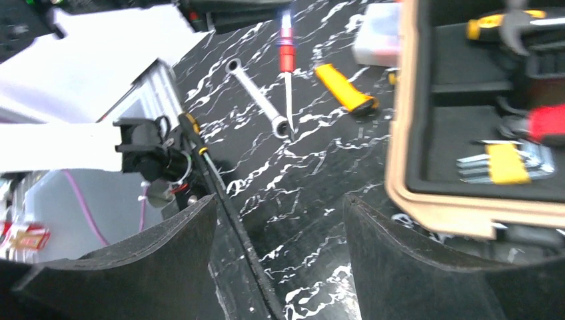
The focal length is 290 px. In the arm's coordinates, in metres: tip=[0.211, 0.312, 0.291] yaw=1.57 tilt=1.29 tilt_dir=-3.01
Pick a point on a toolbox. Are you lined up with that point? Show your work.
Toolbox: pixel (458, 71)
Spot straight below the gripper: (367, 247)
Offset right in the picture ≈ 0.124 m
Offset up in the picture ≈ 0.144 m
Picture right, in the arm's axes = (cos(yaw), sin(yaw)) = (cos(1.57), sin(1.57)) = (0.001, 1.000)
Picture up, in the arm's axes = (-sin(yaw), cos(yaw)) = (-1.000, 0.001)
Move = offset right × picture right + offset up × picture up = 0.124 × (0.001, 1.000) + 0.144 × (-1.000, 0.001) = (-0.144, 0.124) m
Target = tip + move = (0.211, 0.312) + (-0.144, 0.124) = (0.067, 0.436) m
Distance to move = √((-0.144)² + 0.124²) = 0.190 m
Lined up (within 0.02 m)? 0.190 ≥ 0.02, so no
